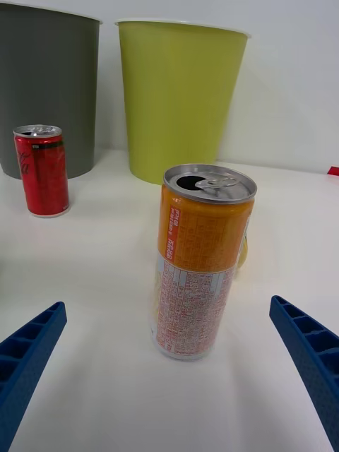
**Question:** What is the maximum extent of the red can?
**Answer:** around 11.2 cm

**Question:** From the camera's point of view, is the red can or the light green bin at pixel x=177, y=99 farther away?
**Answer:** the light green bin

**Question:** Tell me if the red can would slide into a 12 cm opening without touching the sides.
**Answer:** yes

